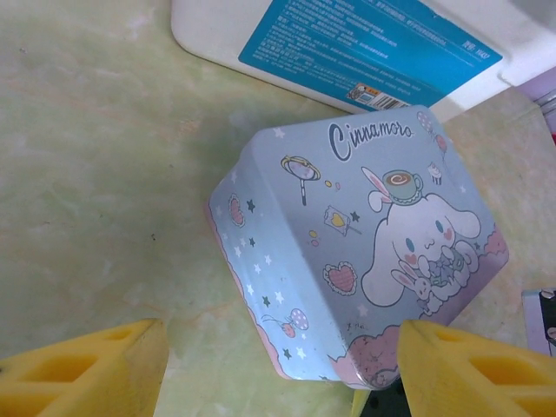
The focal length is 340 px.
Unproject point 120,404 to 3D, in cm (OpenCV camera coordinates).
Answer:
(-3.1, 3.9, 6.7)

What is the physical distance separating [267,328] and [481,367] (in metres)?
0.137

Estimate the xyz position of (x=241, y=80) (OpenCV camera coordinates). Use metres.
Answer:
(-0.029, -0.103, 0.275)

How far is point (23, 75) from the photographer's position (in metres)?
0.190

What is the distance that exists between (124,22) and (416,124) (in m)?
0.217

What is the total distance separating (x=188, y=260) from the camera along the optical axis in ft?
0.652

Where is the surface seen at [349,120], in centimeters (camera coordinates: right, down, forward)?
(4.2, -5.2, 20.0)

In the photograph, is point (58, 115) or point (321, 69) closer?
point (58, 115)

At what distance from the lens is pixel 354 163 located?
0.616 ft

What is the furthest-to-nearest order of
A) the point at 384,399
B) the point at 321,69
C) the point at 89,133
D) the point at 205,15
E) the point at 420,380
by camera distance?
the point at 321,69 → the point at 205,15 → the point at 89,133 → the point at 384,399 → the point at 420,380

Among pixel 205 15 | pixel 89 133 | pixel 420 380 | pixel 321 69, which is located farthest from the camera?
pixel 321 69

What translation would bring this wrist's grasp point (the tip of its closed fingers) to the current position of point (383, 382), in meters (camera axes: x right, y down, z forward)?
(0.044, 0.045, 0.049)

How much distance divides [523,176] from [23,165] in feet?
1.933

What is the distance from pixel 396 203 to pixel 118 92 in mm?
184

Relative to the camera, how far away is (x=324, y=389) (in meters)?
0.211

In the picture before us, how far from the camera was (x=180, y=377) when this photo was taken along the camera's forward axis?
0.173 m

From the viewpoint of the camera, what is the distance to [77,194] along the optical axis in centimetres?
18.1

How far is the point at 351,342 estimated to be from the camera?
5.67 inches

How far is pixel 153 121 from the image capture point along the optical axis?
221 mm

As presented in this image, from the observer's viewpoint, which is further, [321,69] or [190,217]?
[321,69]

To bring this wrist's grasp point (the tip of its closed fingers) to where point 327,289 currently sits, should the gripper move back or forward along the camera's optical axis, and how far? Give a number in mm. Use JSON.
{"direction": "forward", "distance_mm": 52}

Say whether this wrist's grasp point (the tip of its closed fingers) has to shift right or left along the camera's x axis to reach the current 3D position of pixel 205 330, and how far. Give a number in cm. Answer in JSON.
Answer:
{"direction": "left", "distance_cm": 4.1}

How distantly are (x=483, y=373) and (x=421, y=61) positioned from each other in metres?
0.254

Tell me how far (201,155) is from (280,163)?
3.46 inches

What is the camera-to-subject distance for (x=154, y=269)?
18.7cm

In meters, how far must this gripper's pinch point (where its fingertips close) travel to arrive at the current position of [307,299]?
0.060
